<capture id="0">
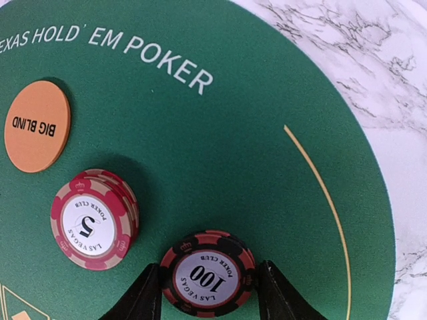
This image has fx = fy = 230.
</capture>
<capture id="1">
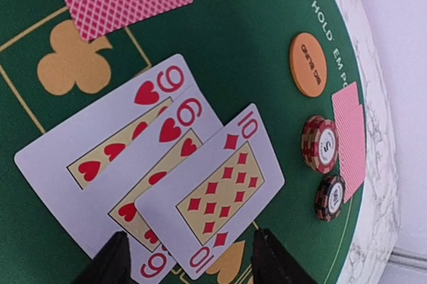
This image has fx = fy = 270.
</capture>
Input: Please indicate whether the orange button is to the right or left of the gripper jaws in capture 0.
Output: left
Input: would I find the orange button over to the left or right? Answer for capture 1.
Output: right
